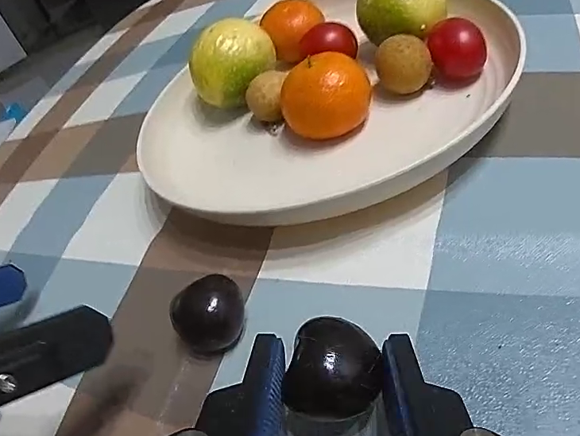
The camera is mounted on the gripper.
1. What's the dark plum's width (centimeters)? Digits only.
2.7
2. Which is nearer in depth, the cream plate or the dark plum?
dark plum
